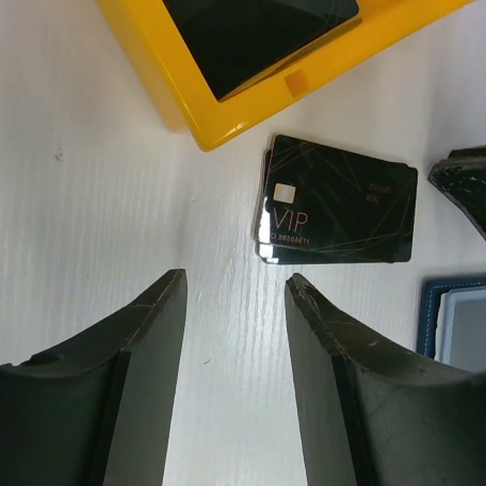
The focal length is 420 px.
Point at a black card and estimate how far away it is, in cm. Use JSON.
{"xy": [339, 204], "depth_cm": 21.8}
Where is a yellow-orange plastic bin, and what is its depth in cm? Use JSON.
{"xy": [141, 14], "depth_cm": 10.9}
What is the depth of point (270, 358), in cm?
21.9
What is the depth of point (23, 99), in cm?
17.1
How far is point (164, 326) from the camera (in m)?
0.11
